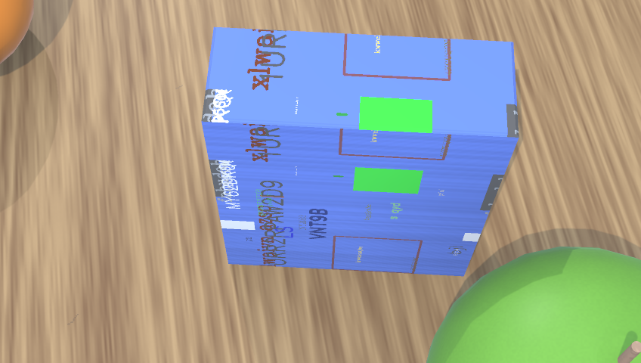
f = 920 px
Is the width of the box above 9 centimetres?
no
So how far away from us is the box in this picture?
The box sits about 22.8 centimetres away.
